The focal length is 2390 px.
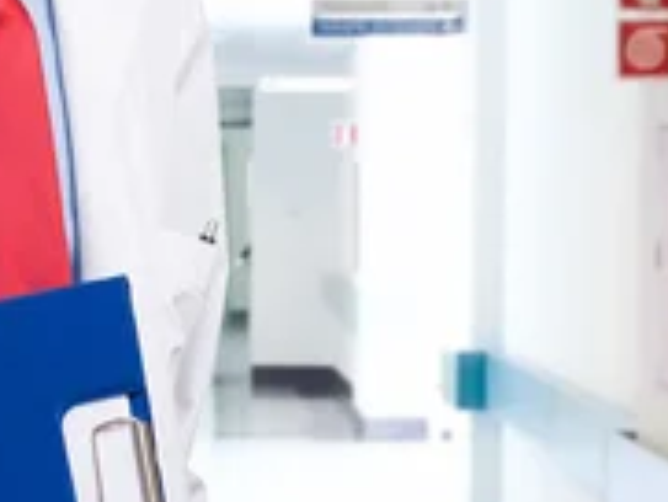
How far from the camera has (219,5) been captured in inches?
621

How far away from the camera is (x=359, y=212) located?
19222mm

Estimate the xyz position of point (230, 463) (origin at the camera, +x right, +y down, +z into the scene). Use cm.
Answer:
(-69, 142, 1593)

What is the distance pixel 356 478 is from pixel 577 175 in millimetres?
6483

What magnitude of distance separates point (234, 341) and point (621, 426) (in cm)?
2329

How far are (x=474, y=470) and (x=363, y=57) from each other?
779 cm

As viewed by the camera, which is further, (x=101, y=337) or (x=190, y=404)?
(x=190, y=404)

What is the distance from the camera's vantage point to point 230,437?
708 inches

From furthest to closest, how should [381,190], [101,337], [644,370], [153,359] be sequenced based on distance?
[381,190] → [644,370] → [153,359] → [101,337]

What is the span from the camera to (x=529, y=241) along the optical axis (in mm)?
10330

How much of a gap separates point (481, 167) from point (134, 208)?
9.53m

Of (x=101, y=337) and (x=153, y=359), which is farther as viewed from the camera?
(x=153, y=359)

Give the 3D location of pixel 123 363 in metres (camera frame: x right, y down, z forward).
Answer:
(-0.10, 0.05, 1.15)

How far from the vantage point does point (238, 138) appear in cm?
3255

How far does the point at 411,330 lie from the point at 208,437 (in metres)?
1.75

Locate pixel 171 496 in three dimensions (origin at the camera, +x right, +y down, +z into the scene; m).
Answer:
(-0.10, 0.14, 1.40)

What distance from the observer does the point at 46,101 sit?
1.36 m

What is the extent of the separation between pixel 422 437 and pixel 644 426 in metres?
10.6

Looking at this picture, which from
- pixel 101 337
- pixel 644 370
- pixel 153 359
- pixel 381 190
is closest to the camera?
pixel 101 337

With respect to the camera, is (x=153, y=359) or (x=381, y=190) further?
(x=381, y=190)

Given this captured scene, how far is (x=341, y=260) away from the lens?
24.0 meters

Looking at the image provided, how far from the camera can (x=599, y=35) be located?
339 inches

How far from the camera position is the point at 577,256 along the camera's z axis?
909 cm
